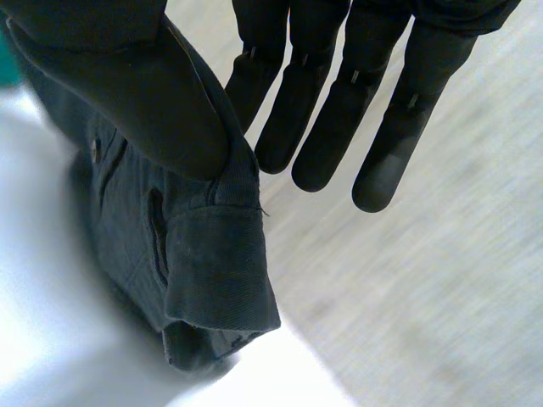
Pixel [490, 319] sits 18.6in from the camera.
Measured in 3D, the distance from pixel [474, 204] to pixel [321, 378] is 14.2in.
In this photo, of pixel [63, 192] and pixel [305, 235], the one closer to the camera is pixel [63, 192].
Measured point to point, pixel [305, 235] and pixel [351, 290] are 4.7in apart.
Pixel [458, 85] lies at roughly 19.7in from the camera.
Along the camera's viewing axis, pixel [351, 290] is 21.5in out.
